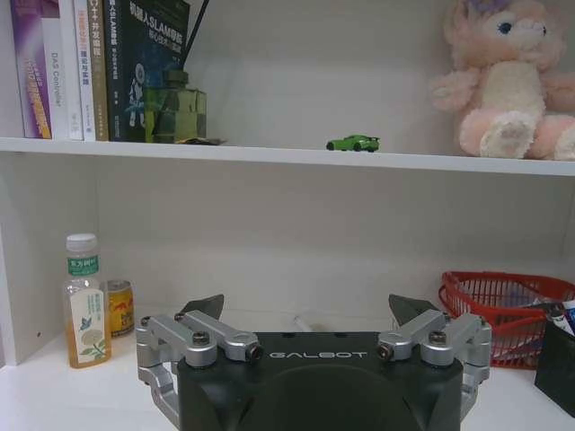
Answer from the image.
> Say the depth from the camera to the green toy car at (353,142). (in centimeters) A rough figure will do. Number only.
51
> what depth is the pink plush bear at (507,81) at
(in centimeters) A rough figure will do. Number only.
54
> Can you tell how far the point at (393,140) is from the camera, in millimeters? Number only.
687
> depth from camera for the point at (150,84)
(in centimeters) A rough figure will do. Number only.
58
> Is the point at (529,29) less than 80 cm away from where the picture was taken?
yes
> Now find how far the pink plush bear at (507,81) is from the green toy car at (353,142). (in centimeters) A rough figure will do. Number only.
26
